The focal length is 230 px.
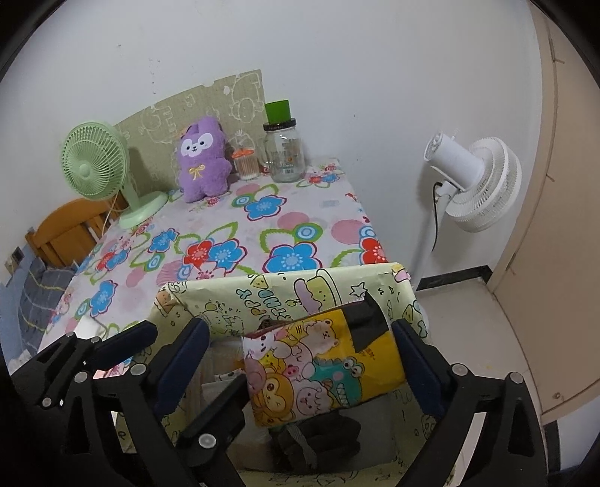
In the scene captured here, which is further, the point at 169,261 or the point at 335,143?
the point at 335,143

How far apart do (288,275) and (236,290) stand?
0.137 ft

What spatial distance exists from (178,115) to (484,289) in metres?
1.583

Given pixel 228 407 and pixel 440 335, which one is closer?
pixel 228 407

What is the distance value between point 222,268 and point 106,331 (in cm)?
22.9

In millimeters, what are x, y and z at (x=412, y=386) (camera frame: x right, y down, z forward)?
(47, 53, 76)

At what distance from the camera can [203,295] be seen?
6.76 inches

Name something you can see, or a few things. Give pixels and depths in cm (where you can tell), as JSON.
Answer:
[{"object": "yellow cartoon-animal pouch", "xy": [323, 371], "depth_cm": 8.8}, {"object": "pale yellow cartoon-print box", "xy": [285, 296], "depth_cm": 17.0}, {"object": "purple plush toy", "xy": [203, 165], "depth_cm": 47.8}, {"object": "glass jar", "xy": [285, 150]}, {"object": "white floor fan", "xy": [476, 184], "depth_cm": 43.2}, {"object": "green desk fan", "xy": [101, 169]}]

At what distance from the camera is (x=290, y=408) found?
3.25 inches

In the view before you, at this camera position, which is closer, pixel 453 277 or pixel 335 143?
pixel 335 143

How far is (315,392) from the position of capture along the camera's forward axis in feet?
0.276

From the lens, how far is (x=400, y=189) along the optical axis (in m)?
0.671

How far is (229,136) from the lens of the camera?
549mm

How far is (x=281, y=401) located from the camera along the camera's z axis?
8.5 centimetres

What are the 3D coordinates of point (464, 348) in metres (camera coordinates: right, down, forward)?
(0.771, 0.424, 0.805)

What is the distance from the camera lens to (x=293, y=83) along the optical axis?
461 mm

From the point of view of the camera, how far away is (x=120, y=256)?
404 mm

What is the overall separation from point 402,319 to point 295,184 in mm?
437
